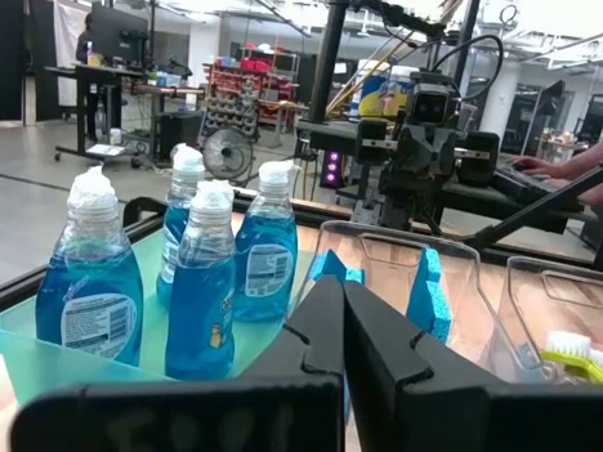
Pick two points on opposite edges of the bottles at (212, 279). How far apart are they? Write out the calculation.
True size ≈ 4.6 cm
Edge pixels: (174, 279), (235, 280)
Size in pixels = √((235 - 174)² + (280 - 279)²) = 61 px
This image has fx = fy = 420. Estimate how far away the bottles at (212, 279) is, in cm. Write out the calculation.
Distance = focal length · true size / size in pixels = 420 · 4.6 / 61 = 31.7 cm
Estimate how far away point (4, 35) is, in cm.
338.4
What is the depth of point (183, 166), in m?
0.428
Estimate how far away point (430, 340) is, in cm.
7.1
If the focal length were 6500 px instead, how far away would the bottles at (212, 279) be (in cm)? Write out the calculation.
Distance = focal length · true size / size in pixels = 6500 · 4.6 / 61 = 490.2 cm
